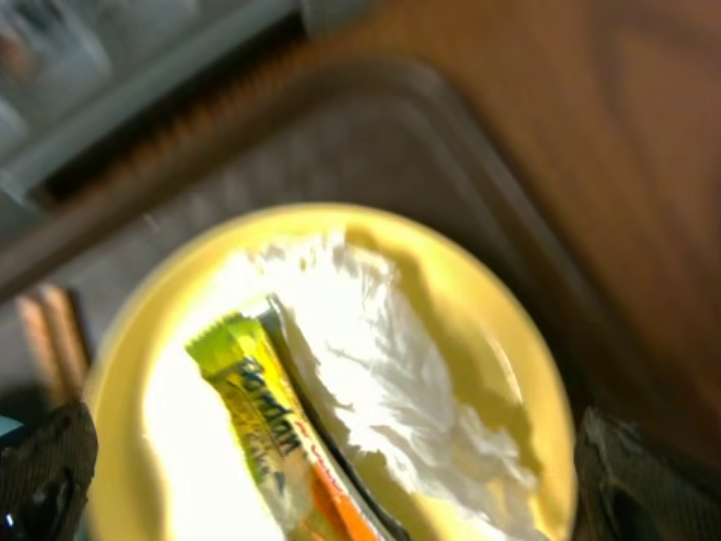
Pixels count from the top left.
The real-world distance between point [421, 483] and point [543, 311] is approximately 3.5 in.
The distance of point [672, 432] from point [110, 414] is about 9.3 in.
The distance between the camera and point [349, 27] comes out to 9.3 in.
The photo places point [672, 432] at a depth of 8.1 in.
Between point [347, 83] and point [421, 483], the more distant from the lens is point [347, 83].
Between point [51, 395] and point [349, 27], the distance is 9.1 in.
The photo places point [110, 414] at a depth of 8.0 in.
